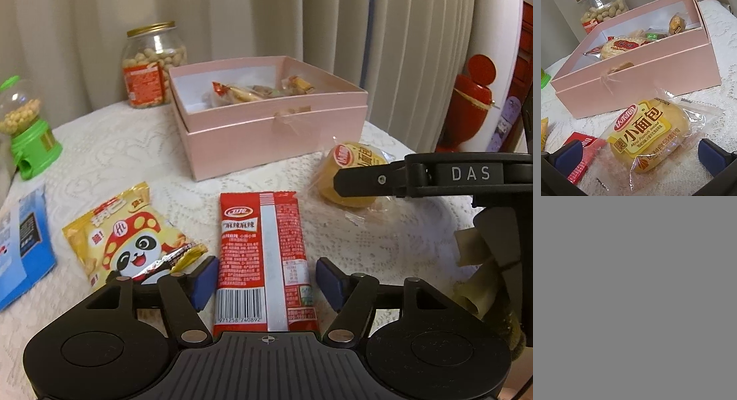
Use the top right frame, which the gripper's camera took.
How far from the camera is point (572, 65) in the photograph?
0.295m

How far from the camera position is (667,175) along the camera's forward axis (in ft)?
0.516

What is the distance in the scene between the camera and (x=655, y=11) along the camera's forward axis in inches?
14.13

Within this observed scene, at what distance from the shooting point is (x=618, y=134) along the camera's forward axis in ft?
0.541

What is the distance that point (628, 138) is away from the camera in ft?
0.522

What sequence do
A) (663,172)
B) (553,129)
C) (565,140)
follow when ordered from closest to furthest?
(663,172) → (565,140) → (553,129)

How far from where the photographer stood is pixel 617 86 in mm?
231

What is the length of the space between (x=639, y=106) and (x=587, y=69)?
8.6cm

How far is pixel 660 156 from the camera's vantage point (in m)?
0.155

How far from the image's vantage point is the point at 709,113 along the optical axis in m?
0.187

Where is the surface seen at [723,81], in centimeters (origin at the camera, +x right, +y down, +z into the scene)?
(9.5, -1.8, 21.1)

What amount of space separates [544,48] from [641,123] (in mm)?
549

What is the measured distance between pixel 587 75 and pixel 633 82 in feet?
0.183

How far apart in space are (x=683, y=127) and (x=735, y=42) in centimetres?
17.7

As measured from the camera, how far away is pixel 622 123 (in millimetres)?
171

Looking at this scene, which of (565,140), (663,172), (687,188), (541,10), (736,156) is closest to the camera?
(736,156)

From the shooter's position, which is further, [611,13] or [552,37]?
[552,37]

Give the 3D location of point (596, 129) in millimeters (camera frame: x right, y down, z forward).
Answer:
(-53, 40, 247)

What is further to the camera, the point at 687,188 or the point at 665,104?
the point at 665,104

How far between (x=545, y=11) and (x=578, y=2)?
172 millimetres

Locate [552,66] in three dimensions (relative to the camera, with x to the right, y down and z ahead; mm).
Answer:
(-274, -101, 595)

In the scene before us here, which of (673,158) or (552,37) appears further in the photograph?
(552,37)

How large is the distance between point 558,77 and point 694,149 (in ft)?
0.661
